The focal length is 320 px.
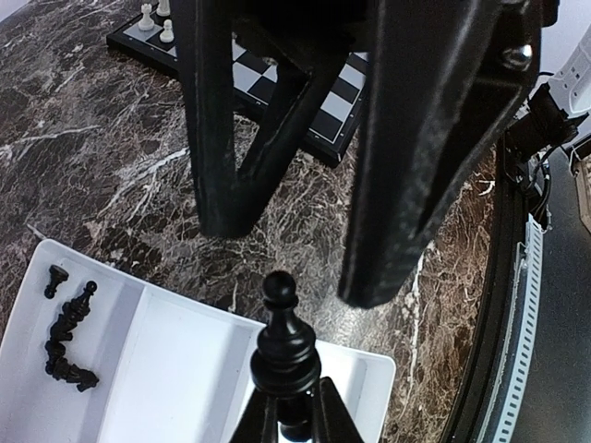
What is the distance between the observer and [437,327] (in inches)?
10.77

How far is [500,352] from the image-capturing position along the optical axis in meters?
0.286

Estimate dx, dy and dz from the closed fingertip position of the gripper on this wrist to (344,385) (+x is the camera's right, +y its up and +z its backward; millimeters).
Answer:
(43, -76, -135)

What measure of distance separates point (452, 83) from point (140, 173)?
249mm

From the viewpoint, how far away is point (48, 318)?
177 mm

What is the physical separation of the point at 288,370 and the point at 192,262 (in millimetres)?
170

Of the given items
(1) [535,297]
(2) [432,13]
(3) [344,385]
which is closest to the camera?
(2) [432,13]

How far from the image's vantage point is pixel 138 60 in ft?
0.908

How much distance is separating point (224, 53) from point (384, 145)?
0.048 metres

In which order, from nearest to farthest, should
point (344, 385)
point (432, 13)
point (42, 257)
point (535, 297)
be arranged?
point (432, 13) → point (42, 257) → point (344, 385) → point (535, 297)

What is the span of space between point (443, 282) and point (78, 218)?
1.113ft

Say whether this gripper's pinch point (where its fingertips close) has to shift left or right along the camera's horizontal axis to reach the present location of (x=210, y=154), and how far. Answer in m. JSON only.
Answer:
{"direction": "left", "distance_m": 0.021}

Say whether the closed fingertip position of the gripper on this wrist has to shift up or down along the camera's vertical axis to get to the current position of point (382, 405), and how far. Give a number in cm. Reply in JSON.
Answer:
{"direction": "down", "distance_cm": 7.9}

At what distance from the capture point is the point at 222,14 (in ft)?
0.208

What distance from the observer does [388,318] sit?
0.857 feet

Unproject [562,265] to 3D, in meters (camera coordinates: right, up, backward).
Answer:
(0.457, -0.071, -0.385)

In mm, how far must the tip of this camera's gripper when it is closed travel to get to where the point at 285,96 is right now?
95

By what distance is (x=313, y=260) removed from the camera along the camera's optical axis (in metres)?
0.260

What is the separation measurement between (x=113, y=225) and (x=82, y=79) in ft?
0.547

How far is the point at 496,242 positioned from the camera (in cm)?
34.3

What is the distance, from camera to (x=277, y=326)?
0.075 m

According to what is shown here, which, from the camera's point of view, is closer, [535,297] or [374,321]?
[374,321]

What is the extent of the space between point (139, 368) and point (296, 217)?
0.568 feet

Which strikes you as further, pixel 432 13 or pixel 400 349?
pixel 400 349

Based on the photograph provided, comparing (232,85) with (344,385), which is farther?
(344,385)

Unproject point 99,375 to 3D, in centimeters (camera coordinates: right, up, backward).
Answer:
(-13.2, -10.6, -17.7)

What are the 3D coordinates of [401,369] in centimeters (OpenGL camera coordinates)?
(10.0, -13.0, -24.7)
